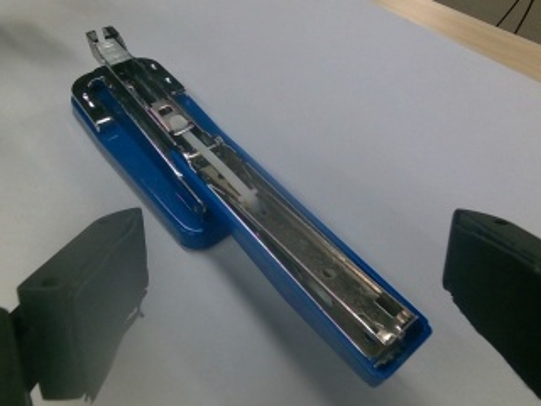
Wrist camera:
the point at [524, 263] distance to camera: 7.1 centimeters.
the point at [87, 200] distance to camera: 17.3 centimeters.
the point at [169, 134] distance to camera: 16.1 centimeters.
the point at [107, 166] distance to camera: 18.7 centimeters.
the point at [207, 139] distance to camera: 15.8 centimeters.
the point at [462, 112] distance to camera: 22.9 centimeters.
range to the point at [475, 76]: 25.5 centimeters.
